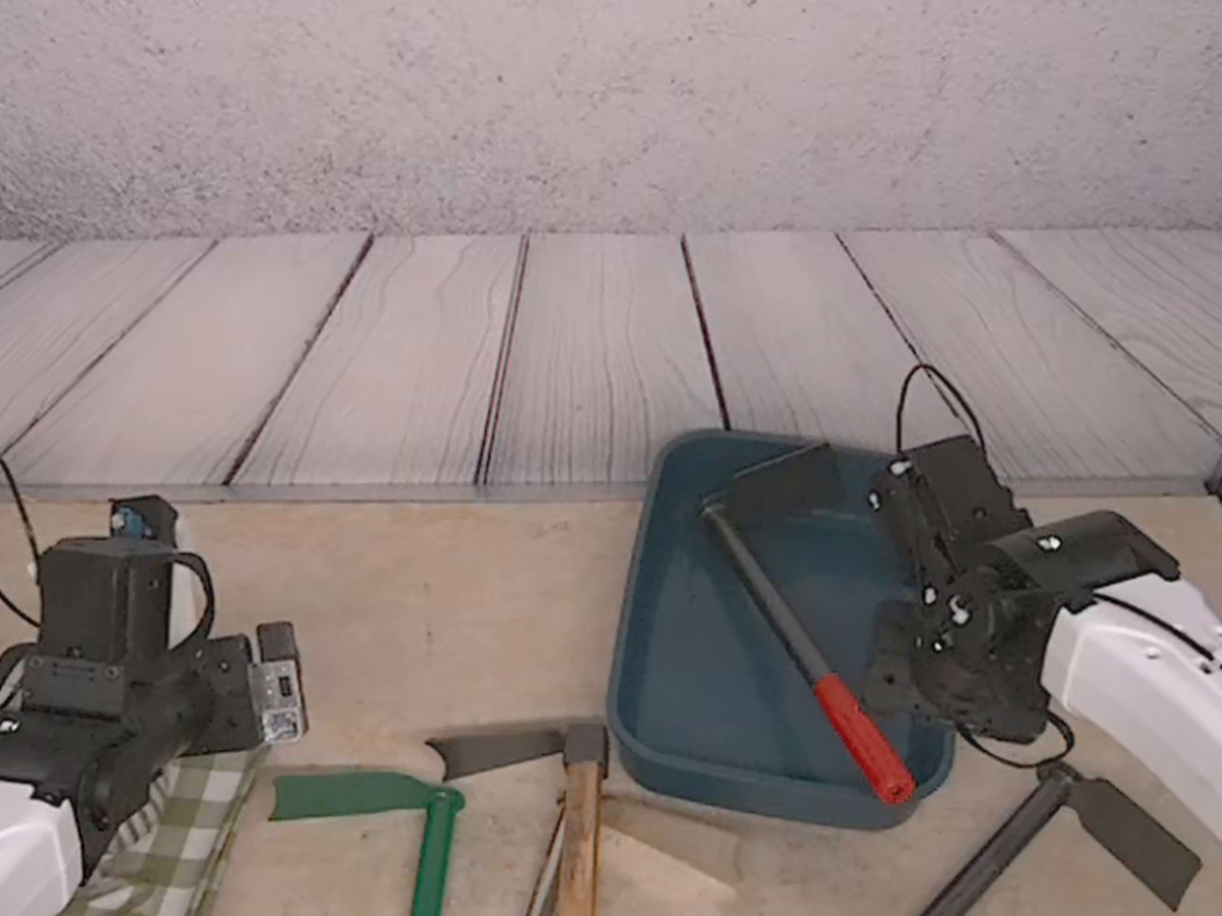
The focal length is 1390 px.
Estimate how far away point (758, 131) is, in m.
1.01
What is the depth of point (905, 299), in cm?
113.2
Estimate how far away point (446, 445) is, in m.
1.24
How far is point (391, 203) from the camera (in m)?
1.06
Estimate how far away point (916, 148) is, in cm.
102.9
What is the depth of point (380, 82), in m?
0.98
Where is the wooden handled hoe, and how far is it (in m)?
(474, 743), 1.056 m
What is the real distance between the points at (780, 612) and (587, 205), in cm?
34.6
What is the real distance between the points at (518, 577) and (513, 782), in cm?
20.5
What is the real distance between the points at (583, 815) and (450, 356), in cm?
41.5
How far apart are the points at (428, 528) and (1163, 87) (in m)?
0.65
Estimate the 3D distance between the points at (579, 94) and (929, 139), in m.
0.26
